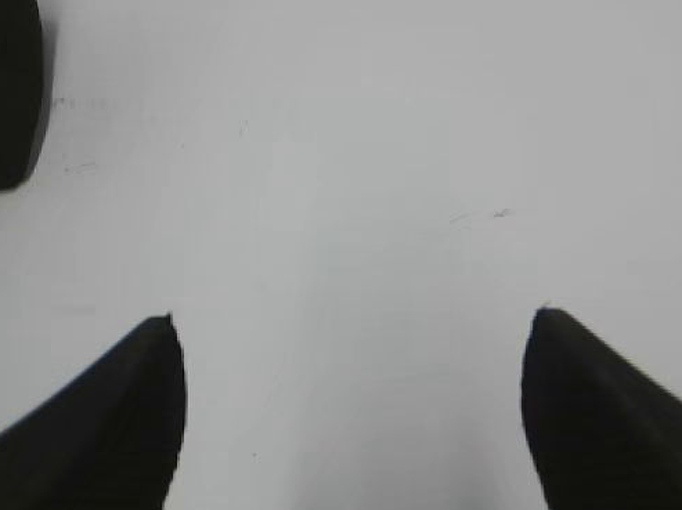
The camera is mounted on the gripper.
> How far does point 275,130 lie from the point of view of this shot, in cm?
41.6
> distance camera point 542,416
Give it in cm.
11.2
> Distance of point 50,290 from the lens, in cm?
36.3
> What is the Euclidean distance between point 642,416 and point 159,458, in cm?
7.1
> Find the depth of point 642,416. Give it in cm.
8.4
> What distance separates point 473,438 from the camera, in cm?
32.0
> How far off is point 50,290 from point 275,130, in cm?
15.6
